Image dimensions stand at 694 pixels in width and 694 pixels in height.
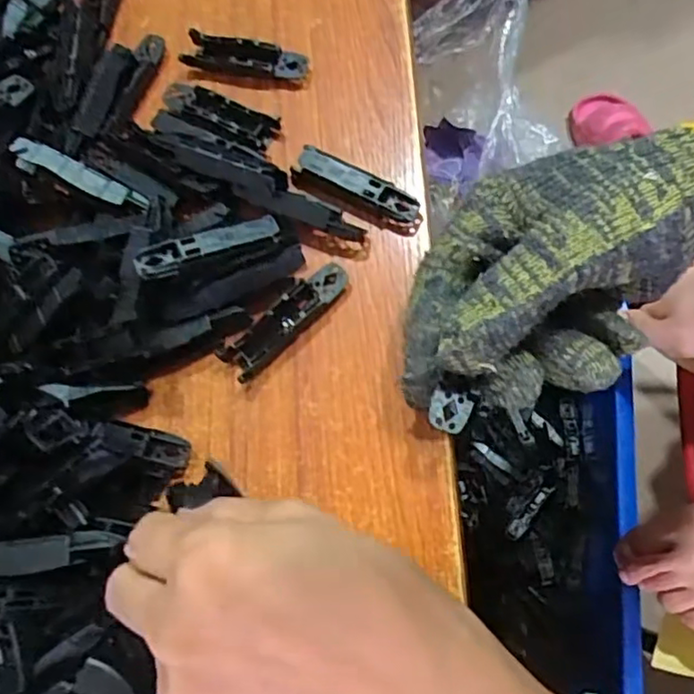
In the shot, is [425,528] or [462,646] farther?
[425,528]

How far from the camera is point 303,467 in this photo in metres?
0.273

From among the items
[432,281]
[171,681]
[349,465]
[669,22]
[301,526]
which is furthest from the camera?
[669,22]

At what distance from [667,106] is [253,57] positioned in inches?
36.01

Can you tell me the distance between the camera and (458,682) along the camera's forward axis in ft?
0.612

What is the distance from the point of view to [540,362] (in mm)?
242

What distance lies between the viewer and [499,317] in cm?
22.1

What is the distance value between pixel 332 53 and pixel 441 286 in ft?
0.512

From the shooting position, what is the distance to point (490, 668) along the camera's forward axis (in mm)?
190

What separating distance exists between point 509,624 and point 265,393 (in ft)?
1.674

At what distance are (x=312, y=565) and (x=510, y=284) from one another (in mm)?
114

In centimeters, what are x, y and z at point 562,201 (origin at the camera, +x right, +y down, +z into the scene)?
(7.8, -5.3, 22.1)

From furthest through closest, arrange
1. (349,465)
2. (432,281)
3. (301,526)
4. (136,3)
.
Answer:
(136,3)
(349,465)
(432,281)
(301,526)

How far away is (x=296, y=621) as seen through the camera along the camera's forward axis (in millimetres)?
185

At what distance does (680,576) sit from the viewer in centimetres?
39.7

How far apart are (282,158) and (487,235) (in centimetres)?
12.4

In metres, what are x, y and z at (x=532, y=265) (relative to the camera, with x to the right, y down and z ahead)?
(0.066, -0.029, 0.219)

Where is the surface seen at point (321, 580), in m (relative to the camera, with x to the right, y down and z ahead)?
(-0.007, 0.068, 0.190)

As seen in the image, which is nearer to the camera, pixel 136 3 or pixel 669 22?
pixel 136 3

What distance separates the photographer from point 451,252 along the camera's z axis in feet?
0.786

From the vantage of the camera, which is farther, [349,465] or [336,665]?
[349,465]

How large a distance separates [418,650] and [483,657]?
21 mm

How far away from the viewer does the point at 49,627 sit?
245mm
